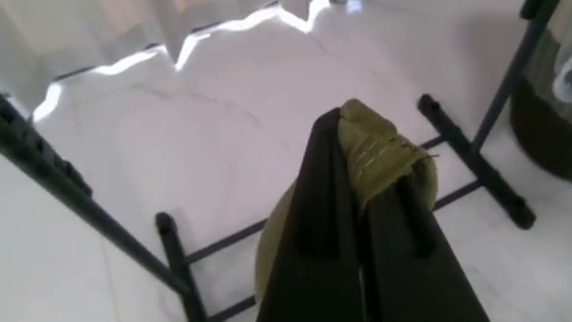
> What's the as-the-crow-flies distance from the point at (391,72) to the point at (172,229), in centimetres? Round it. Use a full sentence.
Between the point at (391,72) and the point at (172,229), the distance is 71 centimetres.
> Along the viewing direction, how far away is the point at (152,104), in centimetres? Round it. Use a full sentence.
Measured from the camera, the point at (152,104) is 120 centimetres away.
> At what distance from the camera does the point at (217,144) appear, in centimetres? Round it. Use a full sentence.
Looking through the camera, the point at (217,144) is about 111 centimetres away.
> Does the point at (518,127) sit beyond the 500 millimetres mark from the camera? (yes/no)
Yes
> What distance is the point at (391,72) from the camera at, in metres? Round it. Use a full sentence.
From where the picture was taken, the point at (391,72) is about 1.19 metres away.
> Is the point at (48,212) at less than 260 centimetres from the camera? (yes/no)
Yes
